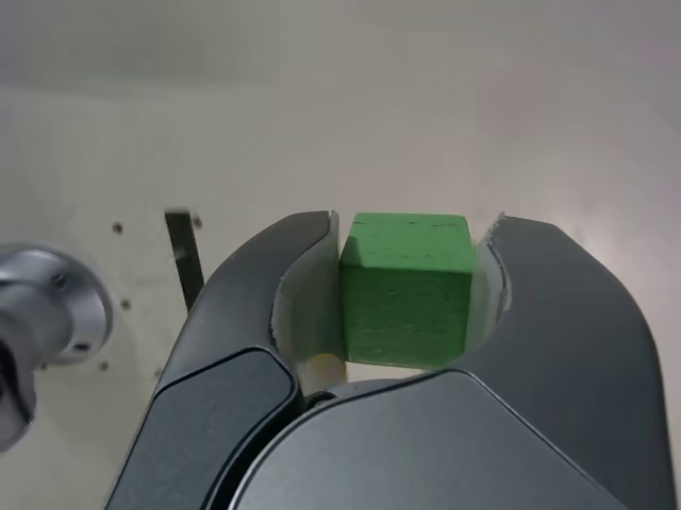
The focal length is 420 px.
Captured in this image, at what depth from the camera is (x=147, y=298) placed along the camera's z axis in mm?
341

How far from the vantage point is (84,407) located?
1.270 feet

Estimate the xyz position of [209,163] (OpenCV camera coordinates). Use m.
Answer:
(-0.093, -0.067, 0.299)

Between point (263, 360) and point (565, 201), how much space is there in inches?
11.33

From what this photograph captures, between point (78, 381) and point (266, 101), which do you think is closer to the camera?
point (266, 101)

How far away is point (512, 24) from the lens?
0.845 feet

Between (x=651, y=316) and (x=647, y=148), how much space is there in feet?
0.434

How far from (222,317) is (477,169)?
0.251 metres

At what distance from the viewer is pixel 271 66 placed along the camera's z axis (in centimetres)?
27.5

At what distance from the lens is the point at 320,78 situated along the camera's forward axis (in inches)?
10.83

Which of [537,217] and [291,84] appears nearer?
[291,84]

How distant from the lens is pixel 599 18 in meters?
0.254

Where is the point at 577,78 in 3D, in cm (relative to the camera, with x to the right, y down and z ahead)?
(15.5, -11.5, 26.6)

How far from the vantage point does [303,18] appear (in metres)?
0.264

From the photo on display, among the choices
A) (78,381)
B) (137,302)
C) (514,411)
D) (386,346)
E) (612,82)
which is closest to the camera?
(514,411)

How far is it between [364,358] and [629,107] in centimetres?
27.0

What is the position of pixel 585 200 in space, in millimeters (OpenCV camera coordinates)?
(176, -39, 292)

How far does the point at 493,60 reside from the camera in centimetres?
26.5

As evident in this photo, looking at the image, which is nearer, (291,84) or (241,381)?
(241,381)

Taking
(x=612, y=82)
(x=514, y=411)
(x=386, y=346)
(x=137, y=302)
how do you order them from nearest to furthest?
(x=514, y=411) < (x=386, y=346) < (x=612, y=82) < (x=137, y=302)

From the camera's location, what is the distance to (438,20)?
0.851ft

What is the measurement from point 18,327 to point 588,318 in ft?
1.179

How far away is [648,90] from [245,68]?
26.3cm
